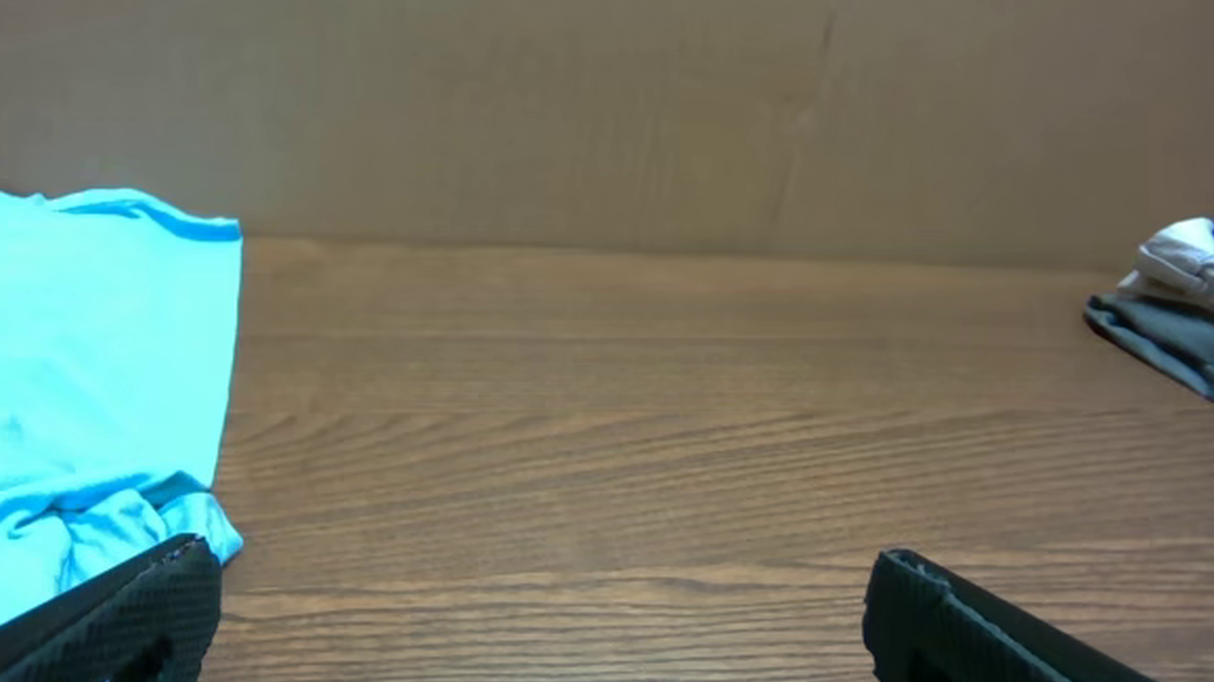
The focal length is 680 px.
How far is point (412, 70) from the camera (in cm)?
54.1
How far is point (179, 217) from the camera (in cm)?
54.9
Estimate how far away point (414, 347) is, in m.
0.462
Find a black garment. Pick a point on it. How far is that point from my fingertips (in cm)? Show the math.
Where the fingertips would meet: at (541, 574), depth ≈ 9.5 cm
Black garment: at (1162, 330), depth ≈ 57.0 cm
Ahead = object depth − fingertip depth = 57.0 − 9.5 = 47.5 cm
Right of the fingertips ≈ 52.0 cm
Down from the fingertips ≈ -3.6 cm
Total distance = √(ahead² + right² + down²) = √(47.5² + 52.0² + (-3.6)²) = 70.5 cm
